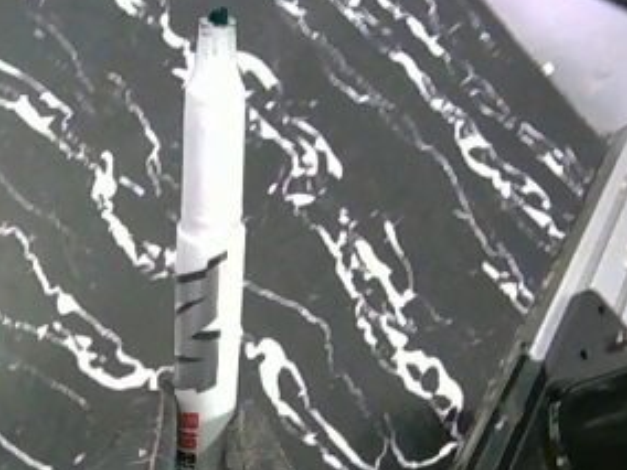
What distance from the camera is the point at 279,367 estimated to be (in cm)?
36.0

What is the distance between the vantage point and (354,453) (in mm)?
367

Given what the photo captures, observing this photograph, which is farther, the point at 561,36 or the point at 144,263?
the point at 561,36

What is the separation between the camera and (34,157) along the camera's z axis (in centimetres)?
32.9

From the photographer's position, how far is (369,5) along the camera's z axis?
0.51 meters

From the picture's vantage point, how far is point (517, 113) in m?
0.56

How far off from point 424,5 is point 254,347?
0.28 metres

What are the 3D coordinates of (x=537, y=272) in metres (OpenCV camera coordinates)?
(0.125, 0.022, 0.505)

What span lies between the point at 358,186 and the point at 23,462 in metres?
0.23

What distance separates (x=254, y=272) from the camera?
0.37 m

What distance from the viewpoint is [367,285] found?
41.5 centimetres

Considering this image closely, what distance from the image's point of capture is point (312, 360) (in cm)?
37.4

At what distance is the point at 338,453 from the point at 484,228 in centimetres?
18.0

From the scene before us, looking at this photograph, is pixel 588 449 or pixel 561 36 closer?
pixel 588 449

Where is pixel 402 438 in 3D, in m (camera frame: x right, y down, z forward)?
(0.039, 0.091, 0.387)

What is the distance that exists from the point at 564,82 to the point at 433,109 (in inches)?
7.18

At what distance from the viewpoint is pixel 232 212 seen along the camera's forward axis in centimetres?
12.1

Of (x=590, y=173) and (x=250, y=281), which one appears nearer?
(x=250, y=281)

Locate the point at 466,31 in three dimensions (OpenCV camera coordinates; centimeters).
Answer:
(9.3, -12.4, 56.3)

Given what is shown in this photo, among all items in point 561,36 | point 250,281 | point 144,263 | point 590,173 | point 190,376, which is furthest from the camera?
point 561,36

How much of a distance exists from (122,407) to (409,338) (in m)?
0.16

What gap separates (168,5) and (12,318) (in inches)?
7.17

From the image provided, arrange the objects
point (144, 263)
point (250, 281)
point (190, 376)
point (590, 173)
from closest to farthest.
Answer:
point (190, 376) < point (144, 263) < point (250, 281) < point (590, 173)
